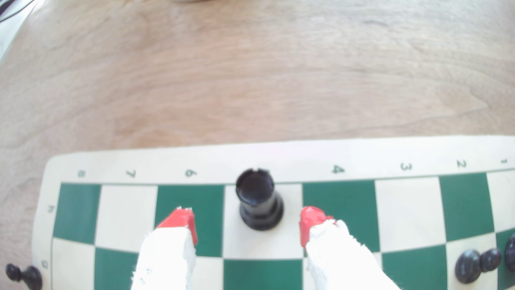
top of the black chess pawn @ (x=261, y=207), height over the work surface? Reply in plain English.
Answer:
Its top is 3.1 cm up.
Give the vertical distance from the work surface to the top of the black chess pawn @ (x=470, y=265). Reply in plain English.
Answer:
It reaches 3.0 cm.
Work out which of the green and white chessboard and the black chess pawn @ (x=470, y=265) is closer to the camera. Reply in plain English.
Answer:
The black chess pawn is the nearer one.
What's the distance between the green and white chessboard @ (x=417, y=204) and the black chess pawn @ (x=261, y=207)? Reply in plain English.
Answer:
Somewhere around 8.1 cm.
